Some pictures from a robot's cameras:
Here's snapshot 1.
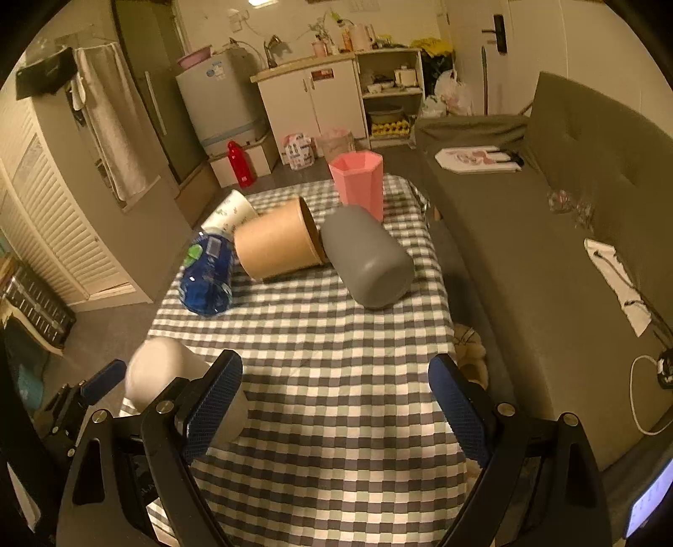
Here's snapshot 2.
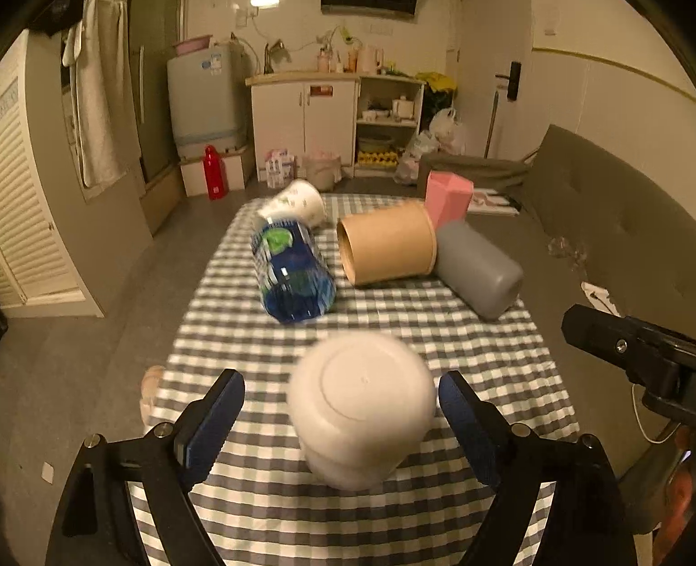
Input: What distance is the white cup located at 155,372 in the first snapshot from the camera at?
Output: approx. 14.3 cm
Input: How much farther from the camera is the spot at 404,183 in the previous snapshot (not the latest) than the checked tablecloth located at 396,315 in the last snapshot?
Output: 14.9 cm
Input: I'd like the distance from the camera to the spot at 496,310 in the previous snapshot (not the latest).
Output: approx. 54.2 cm
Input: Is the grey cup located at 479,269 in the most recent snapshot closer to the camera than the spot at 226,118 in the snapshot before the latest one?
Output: yes
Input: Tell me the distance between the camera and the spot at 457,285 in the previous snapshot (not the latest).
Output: approx. 86.5 cm
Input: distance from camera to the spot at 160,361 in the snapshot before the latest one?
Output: approx. 14.8 cm
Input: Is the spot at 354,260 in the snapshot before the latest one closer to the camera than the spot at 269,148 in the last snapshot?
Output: yes
